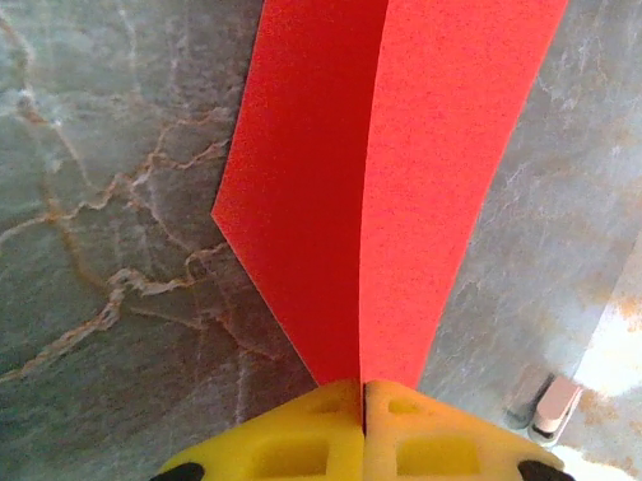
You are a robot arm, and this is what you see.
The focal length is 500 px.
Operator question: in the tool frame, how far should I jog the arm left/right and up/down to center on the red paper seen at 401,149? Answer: It's 0.01 meters right and 0.04 meters up in the gripper's frame.
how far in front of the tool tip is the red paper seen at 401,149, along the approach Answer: 0.04 meters in the pointing direction.
